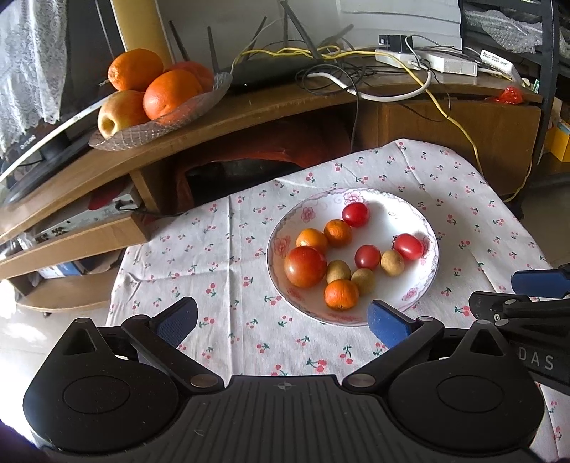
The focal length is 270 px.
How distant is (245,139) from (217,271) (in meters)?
0.255

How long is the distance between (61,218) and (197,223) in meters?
0.331

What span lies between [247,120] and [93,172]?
9.99 inches

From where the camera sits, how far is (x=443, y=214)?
12.21 inches

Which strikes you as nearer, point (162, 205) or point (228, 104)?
point (228, 104)

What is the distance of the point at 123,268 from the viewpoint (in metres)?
0.364

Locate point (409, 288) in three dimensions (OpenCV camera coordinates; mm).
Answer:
(124, 47, 241)

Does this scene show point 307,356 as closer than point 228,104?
Yes

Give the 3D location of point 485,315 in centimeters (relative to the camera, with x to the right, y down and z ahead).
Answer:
(12.2, 4.5, 12.3)

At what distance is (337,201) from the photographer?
0.333 meters

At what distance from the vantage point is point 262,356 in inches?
9.59

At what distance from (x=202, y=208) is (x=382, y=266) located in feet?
0.960

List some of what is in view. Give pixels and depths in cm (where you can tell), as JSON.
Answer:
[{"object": "cherry-print cloth", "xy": [221, 249], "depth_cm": 35.1}, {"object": "curved wooden shelf", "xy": [249, 110], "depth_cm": 33.0}, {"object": "white plate", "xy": [426, 228], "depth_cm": 26.5}, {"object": "apple", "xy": [118, 113], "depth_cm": 28.3}, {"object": "power strip", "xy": [403, 59]}, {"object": "black router", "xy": [271, 71], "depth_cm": 40.3}]

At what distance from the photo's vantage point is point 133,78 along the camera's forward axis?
0.296 metres

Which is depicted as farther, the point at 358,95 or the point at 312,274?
the point at 358,95

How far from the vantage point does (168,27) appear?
0.412 metres

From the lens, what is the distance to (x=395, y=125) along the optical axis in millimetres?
381

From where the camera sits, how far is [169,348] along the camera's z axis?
0.075 metres
